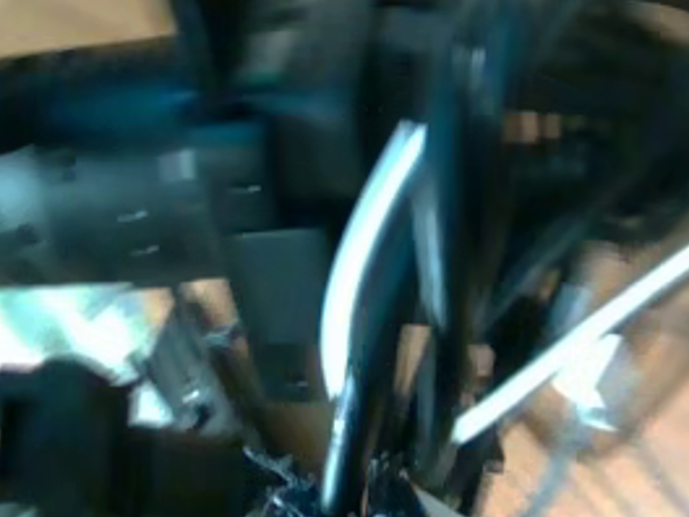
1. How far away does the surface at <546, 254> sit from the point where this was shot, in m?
I'd estimate 0.170 metres.
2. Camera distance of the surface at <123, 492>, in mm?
Estimated at 415 millimetres.
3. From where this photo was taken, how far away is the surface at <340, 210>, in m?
That's 0.146 metres.
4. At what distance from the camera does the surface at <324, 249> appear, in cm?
That's 14.8 centimetres.
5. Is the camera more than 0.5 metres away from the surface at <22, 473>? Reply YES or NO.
NO
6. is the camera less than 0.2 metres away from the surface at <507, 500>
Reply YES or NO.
NO
